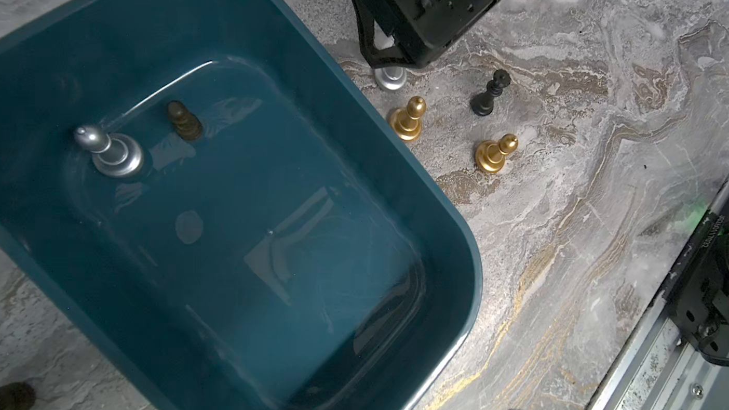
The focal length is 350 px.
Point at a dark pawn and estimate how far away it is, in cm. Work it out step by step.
Pixel: (481, 103)
Edge pixels: (475, 112), (508, 74)
Size in the image = sqrt((508 - 475)^2 + (112 - 74)^2) = 50 px
True size ≈ 3.9 cm
Depth = focal length * true size / size in the image = 350 * 3.9 / 50 = 27.3 cm
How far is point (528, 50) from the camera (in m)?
0.311
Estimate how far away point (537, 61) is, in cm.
31.2
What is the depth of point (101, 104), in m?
0.201
